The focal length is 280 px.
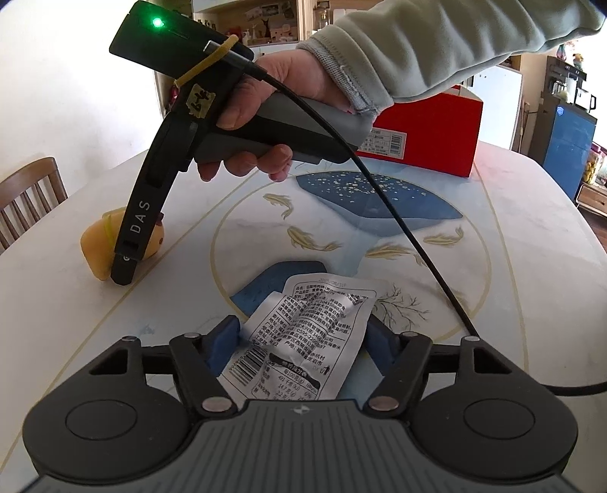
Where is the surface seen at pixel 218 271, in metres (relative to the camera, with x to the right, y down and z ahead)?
(-0.062, 0.015, 0.210)

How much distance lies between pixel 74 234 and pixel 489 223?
1.542ft

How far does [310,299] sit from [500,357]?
10.2cm

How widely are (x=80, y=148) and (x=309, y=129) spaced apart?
1.100 metres

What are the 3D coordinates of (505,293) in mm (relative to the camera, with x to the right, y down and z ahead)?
(159, 32, 177)

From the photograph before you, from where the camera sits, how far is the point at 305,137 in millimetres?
181

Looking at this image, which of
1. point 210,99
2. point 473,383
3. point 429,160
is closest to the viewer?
point 473,383

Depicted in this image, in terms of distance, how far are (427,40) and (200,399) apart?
24.0 centimetres

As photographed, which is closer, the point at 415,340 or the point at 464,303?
the point at 415,340

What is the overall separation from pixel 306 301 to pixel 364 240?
0.331ft

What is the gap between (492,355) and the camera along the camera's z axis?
0.241 ft

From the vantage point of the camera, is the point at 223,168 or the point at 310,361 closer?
the point at 310,361

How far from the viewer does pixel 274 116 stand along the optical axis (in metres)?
0.165

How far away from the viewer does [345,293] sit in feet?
0.503

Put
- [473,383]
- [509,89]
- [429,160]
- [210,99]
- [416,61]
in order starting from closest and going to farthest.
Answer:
[473,383], [210,99], [416,61], [429,160], [509,89]

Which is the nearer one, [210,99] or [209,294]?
[210,99]

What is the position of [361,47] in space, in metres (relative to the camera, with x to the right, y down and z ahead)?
(0.042, -0.140, 0.155)

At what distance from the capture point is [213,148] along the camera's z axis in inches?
6.68

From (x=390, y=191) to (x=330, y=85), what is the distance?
0.155 m

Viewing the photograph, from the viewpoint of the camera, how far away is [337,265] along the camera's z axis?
211 mm

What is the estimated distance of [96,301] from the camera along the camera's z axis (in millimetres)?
185

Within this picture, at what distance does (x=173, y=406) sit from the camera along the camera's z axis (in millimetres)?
55

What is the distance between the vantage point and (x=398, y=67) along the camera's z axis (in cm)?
16.4
